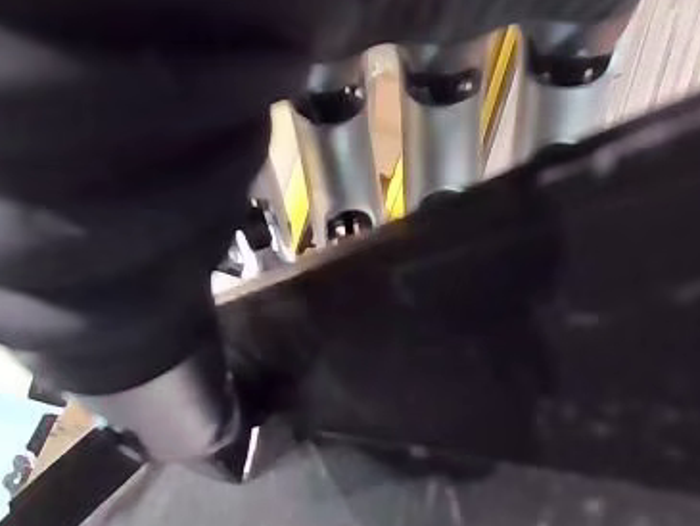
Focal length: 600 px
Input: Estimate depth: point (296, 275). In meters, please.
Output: approx. 0.102 m
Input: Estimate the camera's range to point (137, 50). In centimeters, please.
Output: approx. 5.5 cm
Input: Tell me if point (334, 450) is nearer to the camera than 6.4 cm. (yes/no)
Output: no
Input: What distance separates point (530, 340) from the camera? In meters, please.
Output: approx. 0.083 m
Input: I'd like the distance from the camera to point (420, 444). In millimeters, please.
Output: approx. 107 mm
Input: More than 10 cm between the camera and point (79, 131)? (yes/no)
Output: no
